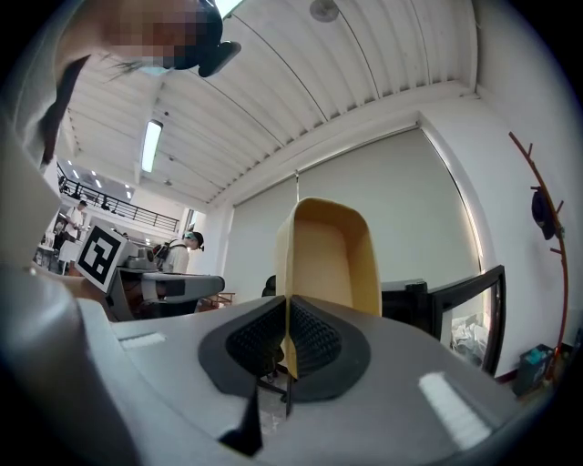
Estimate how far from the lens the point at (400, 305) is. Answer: 211 millimetres.
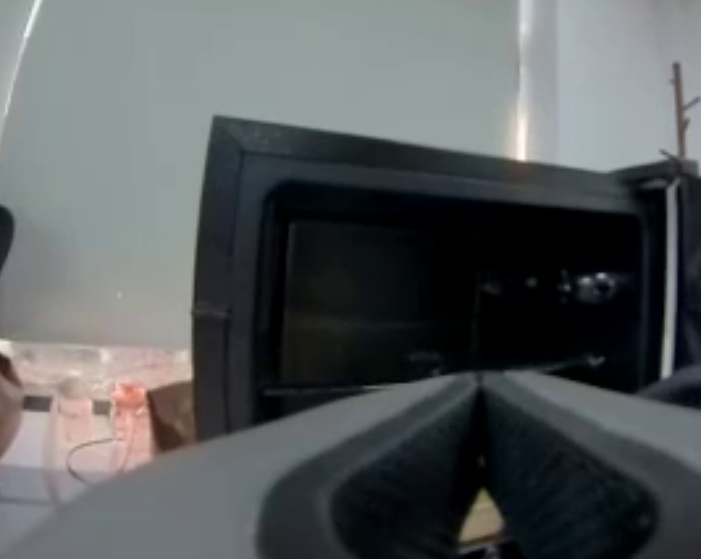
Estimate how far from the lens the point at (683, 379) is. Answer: 200 millimetres.
